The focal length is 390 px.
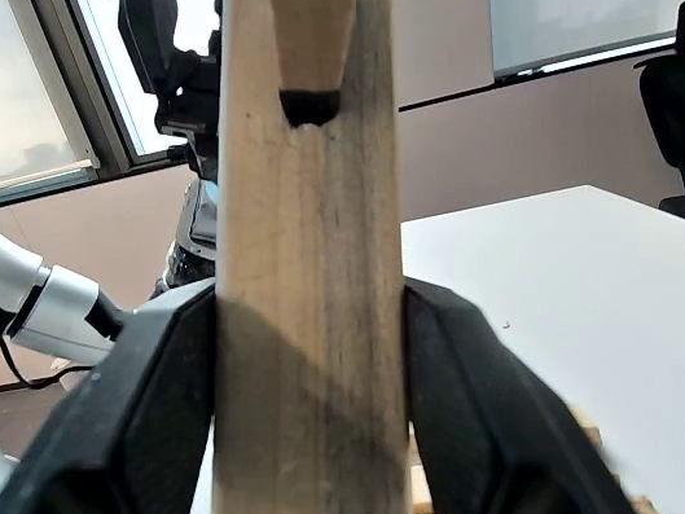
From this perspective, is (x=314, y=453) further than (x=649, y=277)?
No

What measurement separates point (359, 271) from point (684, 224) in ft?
2.566

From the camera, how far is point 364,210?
0.088 meters

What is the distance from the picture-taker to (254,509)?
7.8 cm

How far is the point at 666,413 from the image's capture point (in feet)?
1.158

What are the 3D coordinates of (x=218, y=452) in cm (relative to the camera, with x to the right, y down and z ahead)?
(-2.6, 4.1, 8.0)

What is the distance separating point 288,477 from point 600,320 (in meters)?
0.513

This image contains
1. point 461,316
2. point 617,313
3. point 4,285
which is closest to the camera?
point 461,316

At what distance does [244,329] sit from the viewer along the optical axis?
0.269 ft

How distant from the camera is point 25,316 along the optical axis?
0.319 m

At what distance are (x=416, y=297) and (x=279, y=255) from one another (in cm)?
3.1

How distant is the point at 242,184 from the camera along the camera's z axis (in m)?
0.088

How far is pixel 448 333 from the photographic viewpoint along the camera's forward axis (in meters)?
0.070

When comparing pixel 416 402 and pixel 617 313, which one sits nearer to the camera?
pixel 416 402

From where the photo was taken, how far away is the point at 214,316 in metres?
0.085

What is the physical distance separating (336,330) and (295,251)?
19 mm

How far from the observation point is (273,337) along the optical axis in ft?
0.268

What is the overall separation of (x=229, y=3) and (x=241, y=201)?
5.0 centimetres

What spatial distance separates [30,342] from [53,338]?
0.018 meters

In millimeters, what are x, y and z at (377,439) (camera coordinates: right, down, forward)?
(7, 37, 80)

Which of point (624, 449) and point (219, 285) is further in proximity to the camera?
point (624, 449)

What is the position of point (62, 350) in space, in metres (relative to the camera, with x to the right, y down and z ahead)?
(-0.249, 0.083, 0.337)

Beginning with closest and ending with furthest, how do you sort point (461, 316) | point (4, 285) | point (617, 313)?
point (461, 316), point (4, 285), point (617, 313)
